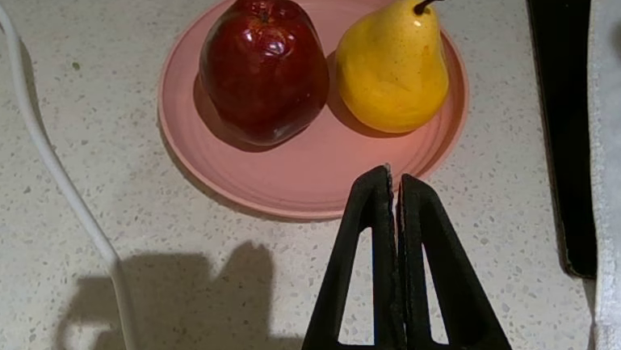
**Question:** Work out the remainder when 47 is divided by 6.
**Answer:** The remainder is 5.

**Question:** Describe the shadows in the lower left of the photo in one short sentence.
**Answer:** A soft, dark shadow falls across the speckled surface there.

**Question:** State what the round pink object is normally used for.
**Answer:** Holding or serving food

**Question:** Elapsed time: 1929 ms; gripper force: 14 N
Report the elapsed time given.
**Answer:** 1929 ms

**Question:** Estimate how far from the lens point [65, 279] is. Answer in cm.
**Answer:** 29.6 cm

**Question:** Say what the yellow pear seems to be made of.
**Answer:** It seems to be made of smooth, shiny plastic or a similar artificial material.

